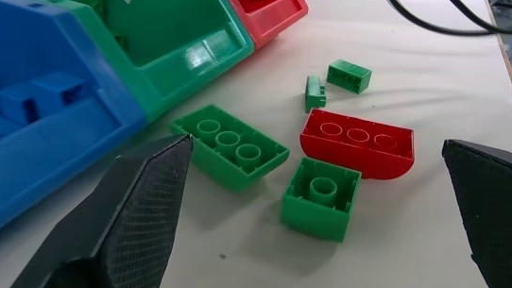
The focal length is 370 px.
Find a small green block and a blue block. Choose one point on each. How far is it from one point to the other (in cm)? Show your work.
Small green block: at (346, 75), depth ≈ 29.3 cm
Blue block: at (62, 110), depth ≈ 15.9 cm
Difference across the image ≈ 14.5 cm
Depth difference = 29.3 - 15.9 = 13.4 cm
Distance = √(difference across the image² + depth difference²) = √(14.5² + 13.4²) = 19.7 cm
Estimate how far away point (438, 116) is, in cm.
27.0
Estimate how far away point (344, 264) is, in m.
0.158
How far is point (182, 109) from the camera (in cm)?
24.9
